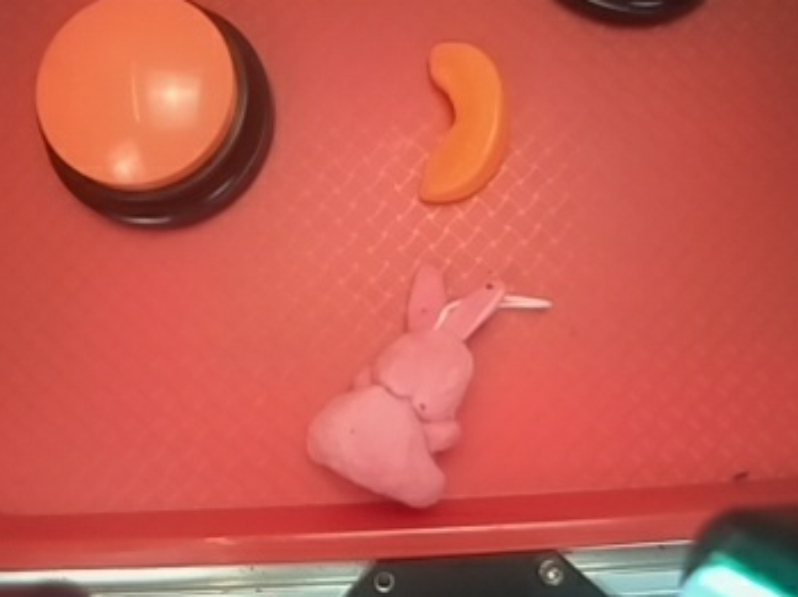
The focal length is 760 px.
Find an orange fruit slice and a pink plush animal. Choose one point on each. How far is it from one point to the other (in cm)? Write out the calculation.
Orange fruit slice: pixel (468, 128), depth ≈ 27.3 cm
Pink plush animal: pixel (404, 409), depth ≈ 25.3 cm
Offset across the image ≈ 10.3 cm
Depth offset = 27.3 - 25.3 = 2.0 cm
Distance = √(offset across the image² + depth offset²) = √(10.3² + 2.0²) = 10.5 cm
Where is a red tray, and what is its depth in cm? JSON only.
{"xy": [744, 370], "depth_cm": 28.7}
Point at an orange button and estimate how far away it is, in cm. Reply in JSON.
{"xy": [133, 90], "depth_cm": 25.0}
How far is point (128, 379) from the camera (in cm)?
28.2
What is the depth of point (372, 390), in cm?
25.6
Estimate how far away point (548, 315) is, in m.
0.285
